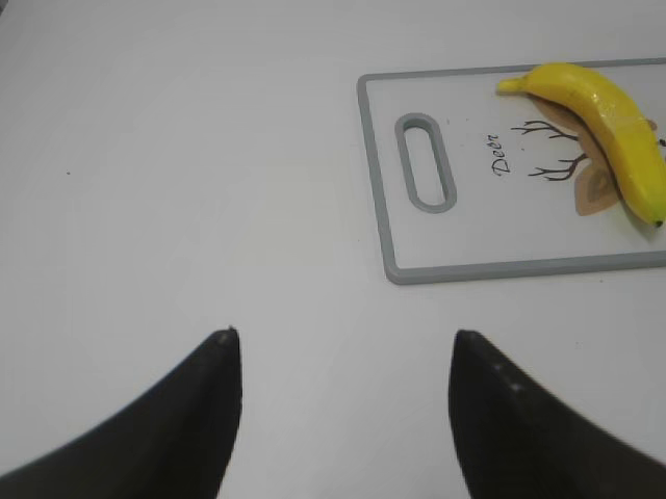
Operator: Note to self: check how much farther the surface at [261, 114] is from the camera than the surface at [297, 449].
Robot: Roughly 16.0 cm.
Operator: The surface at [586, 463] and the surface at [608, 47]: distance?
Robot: Around 56.3 cm, point to point.
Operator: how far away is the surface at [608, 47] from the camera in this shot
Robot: The surface at [608, 47] sits about 52.8 cm away.
